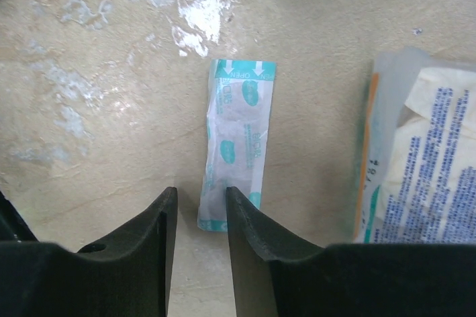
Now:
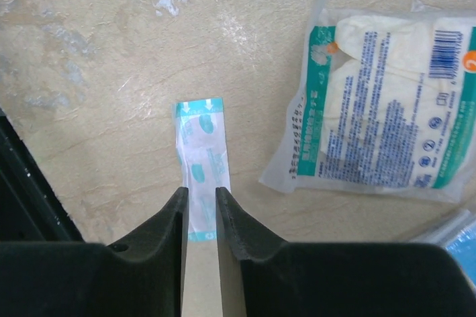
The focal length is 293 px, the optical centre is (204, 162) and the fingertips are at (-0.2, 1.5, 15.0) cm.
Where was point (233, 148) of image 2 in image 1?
[273, 211]
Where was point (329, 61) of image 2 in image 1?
[391, 117]
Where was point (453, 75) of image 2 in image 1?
out of view
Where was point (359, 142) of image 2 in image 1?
[423, 210]
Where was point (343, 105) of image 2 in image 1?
[407, 168]
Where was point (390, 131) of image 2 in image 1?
[462, 201]
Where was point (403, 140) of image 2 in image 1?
out of view
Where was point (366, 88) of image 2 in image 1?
[436, 151]
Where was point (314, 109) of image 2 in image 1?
[372, 171]
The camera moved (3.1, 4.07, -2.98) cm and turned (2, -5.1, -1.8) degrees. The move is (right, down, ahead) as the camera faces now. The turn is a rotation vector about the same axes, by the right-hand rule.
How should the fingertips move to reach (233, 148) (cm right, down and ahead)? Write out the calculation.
Match in image 1: (273, 211)
Lens distortion: small
Without the rotation = (273, 211) rotated by (-2, 5.1, 1.8) degrees = (300, 226)
Disparity in y = 226 - 148 = 78 px
Pixels from centre = 226 - 162 = 64 px
Depth = (focal length * move down - pixels from centre * move ahead) / disparity = (293 * 4.07 - 64 * (-2.98)) / 78 = (1192.51 - (-190.72)) / 78 = 1383.23 / 78 = 17.7 cm
Right of the camera = (x - centre x) * depth / focal length = (233 - 204) * 17.7 / 293 = 1.8 cm
Down from the camera = (y - centre y) * depth / focal length = (148 - 162) * 17.7 / 293 = -0.8 cm
From the fingertips = (right, down, depth) - fingertips = (1.8, -0.8, 17.7) - (-0.2, 1.5, 15.0) = (2.0, -2.3, 2.7) cm
Between the fingers? no
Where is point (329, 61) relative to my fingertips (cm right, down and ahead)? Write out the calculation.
Match in image 1: (391, 117)
Lens distortion: small
Without the rotation = (391, 117) rotated by (-2, 5.1, 1.8) degrees = (430, 132)
Disparity in x = 430 - 329 = 101 px
Pixels from centre = 430 - 204 = 226 px
Depth = (focal length * move right - pixels from centre * move ahead) / disparity = (293 * 3.1 - 226 * (-2.98)) / 101 = (908.3 - (-673.48)) / 101 = 1581.78 / 101 = 15.7 cm
Right of the camera = (x - centre x) * depth / focal length = (329 - 204) * 15.7 / 293 = 6.7 cm
Down from the camera = (y - centre y) * depth / focal length = (61 - 162) * 15.7 / 293 = -5.4 cm
From the fingertips = (right, down, depth) - fingertips = (6.7, -5.4, 15.7) - (-0.2, 1.5, 15.0) = (6.9, -6.9, 0.7) cm
Between the fingers? no
